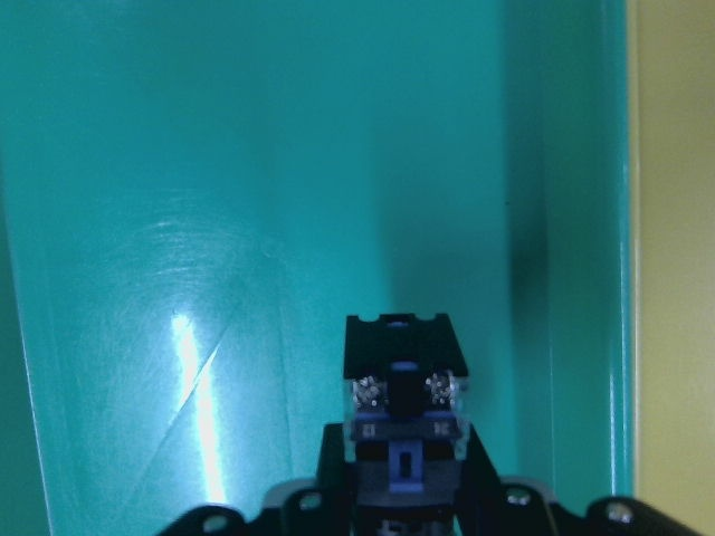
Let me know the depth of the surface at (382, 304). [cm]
20.6 cm
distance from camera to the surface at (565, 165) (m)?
0.192 m
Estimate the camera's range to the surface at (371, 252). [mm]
204 mm
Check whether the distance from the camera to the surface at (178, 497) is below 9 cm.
no
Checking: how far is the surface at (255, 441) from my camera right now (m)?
0.212 m
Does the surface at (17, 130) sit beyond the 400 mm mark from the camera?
no
